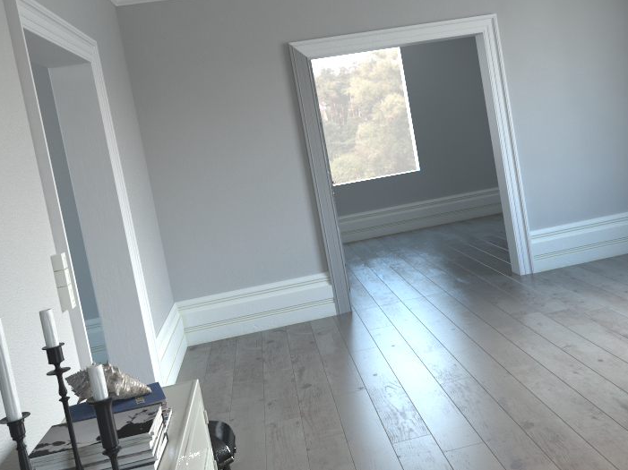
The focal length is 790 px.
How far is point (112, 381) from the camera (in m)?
2.028
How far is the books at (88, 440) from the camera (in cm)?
187.9
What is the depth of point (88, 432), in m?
1.866
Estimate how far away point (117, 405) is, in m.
2.099
